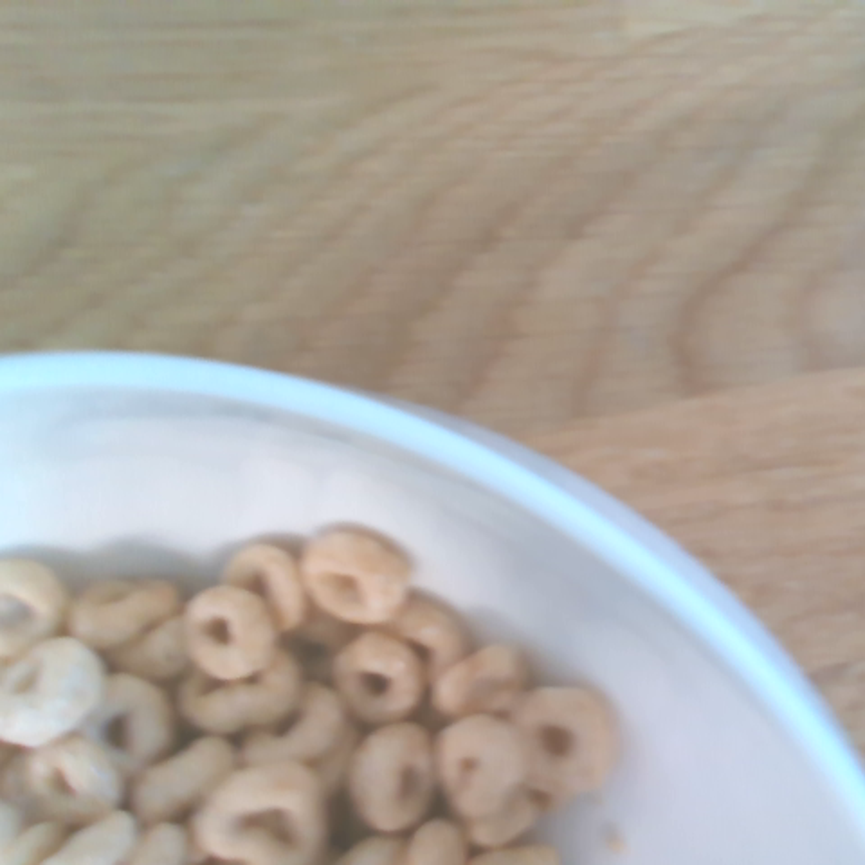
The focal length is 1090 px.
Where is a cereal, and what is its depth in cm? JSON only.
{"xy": [33, 599], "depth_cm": 14.8}
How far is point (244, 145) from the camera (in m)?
0.157
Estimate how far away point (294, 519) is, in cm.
15.0
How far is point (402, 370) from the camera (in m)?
0.155
